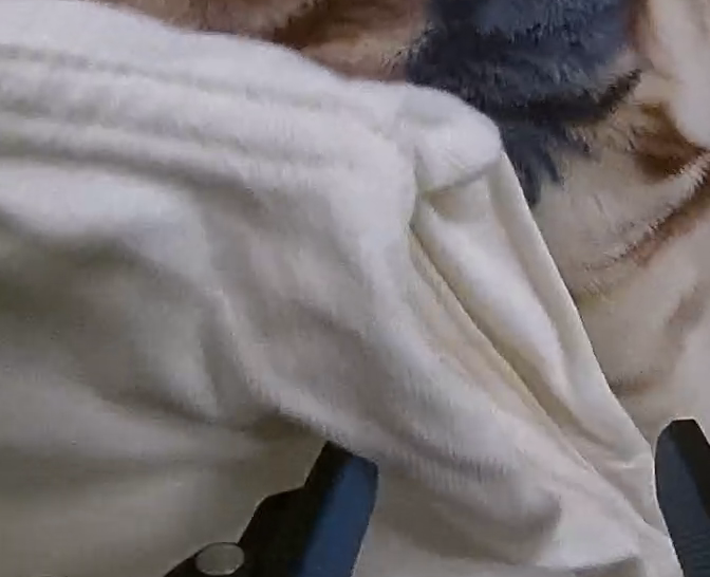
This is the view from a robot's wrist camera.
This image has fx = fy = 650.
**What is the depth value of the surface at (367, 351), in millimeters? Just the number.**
114

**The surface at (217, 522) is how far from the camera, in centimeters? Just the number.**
14

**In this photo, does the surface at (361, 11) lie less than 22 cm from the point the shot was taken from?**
yes

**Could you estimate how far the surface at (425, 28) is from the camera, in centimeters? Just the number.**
11

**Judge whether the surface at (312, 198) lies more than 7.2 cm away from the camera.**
yes

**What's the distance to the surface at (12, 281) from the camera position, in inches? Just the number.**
4

